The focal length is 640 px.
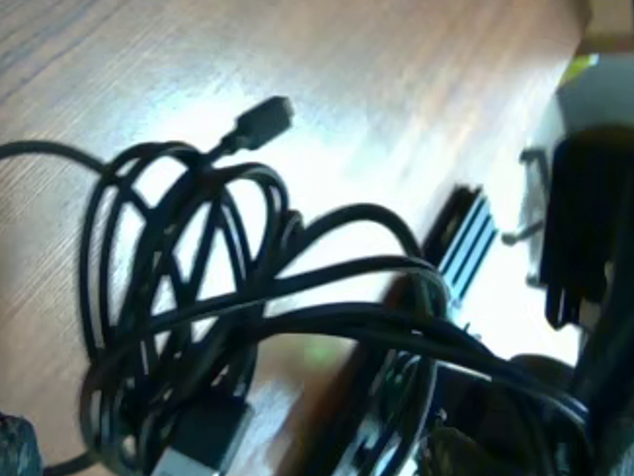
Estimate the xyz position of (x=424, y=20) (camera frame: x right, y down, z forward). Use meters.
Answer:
(0.085, -0.176, 0.523)

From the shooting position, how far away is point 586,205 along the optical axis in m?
0.177

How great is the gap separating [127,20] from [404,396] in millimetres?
326

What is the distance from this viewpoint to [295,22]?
0.411 metres

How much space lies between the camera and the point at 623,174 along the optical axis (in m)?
0.165

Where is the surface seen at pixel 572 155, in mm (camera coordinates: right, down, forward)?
(65, -21, 172)

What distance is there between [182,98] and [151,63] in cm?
2.7

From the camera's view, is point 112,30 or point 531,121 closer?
point 112,30

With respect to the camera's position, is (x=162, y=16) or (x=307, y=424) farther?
(x=307, y=424)

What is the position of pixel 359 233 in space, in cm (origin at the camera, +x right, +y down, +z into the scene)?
(3.1, -0.4, 48.5)

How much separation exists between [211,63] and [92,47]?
7.7 centimetres

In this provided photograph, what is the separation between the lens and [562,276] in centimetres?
19.5

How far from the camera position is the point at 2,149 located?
0.274 metres

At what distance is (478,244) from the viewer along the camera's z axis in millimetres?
601

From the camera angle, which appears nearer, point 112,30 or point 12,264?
point 12,264

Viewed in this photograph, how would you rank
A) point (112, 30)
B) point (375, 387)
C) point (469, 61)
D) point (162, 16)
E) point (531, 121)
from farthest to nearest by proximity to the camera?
point (531, 121) > point (469, 61) > point (375, 387) > point (162, 16) > point (112, 30)

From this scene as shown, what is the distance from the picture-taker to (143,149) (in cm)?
32.6

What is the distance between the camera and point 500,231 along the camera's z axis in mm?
629

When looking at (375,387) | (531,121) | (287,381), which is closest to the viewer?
(287,381)

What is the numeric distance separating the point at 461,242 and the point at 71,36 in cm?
38.7

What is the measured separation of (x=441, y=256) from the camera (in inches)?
22.04

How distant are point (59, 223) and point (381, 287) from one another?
0.281 m

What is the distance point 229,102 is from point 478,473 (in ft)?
1.049
